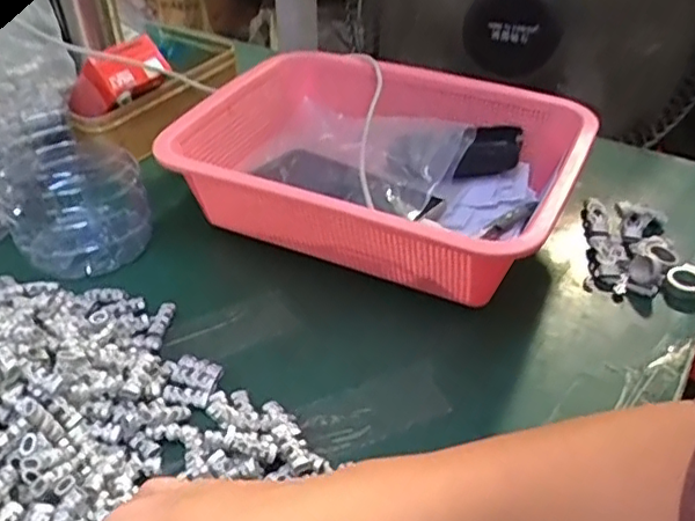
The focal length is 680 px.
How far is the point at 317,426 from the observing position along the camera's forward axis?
1.334 feet

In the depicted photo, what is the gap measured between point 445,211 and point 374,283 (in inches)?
3.28

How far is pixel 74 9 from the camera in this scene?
649mm

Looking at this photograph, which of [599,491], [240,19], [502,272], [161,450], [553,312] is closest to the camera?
[599,491]

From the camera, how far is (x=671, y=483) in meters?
0.29

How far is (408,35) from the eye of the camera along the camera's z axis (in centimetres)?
86.1

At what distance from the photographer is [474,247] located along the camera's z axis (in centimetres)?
41.2

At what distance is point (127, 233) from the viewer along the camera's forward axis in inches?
21.13

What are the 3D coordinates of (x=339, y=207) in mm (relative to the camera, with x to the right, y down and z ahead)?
(-5, -35, 443)

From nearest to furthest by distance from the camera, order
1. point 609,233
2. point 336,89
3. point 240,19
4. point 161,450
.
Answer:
point 161,450
point 609,233
point 336,89
point 240,19

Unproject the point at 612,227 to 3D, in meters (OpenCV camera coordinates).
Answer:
(0.210, -0.026, 0.536)

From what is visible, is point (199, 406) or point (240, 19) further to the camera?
point (240, 19)

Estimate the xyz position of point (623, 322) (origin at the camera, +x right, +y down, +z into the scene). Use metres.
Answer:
(0.193, 0.043, 0.472)

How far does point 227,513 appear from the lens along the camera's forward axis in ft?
0.85

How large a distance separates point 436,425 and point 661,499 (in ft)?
0.47

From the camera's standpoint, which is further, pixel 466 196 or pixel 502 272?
pixel 466 196

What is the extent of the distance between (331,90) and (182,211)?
177 mm

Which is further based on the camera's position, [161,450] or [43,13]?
[43,13]

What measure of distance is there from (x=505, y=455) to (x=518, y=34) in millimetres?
449

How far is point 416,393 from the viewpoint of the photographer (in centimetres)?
42.6

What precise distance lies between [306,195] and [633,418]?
0.24 metres

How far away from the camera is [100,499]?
35.3 centimetres

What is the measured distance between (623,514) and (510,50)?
481 millimetres
